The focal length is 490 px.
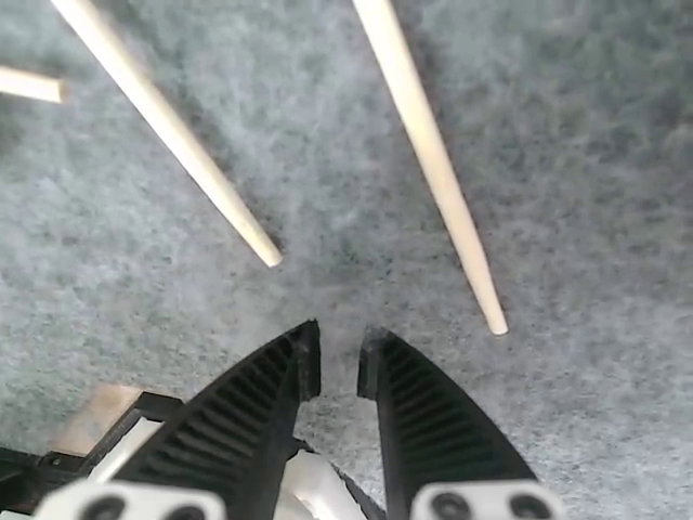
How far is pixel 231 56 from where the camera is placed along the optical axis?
0.096 meters

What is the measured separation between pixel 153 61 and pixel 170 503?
0.081m

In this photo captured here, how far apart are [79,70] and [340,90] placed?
0.054 metres

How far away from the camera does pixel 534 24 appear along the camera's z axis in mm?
87

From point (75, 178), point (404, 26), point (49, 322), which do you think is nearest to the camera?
point (404, 26)

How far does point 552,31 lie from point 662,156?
34 mm

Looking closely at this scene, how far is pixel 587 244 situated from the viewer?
0.359ft

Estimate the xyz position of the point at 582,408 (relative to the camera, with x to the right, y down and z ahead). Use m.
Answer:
(0.064, 0.042, 0.139)

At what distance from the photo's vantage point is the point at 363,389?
0.418ft

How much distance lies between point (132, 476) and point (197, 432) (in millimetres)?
13

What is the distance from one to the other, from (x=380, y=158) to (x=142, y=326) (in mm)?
87

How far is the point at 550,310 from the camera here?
0.397ft

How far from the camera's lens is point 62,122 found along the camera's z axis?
108 millimetres

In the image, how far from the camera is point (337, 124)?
101 mm

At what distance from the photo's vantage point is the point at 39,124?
0.357ft

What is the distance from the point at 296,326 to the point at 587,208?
3.04 inches

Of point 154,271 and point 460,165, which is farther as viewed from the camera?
point 154,271

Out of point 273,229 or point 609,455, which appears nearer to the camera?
point 273,229

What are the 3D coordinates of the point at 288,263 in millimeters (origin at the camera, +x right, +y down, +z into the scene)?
(-17, 1, 122)

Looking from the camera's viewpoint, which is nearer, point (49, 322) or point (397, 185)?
point (397, 185)

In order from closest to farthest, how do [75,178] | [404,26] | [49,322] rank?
[404,26], [75,178], [49,322]

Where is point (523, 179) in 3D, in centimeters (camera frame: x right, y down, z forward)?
(3.5, -1.7, 10.3)

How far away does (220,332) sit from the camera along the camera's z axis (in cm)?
13.9
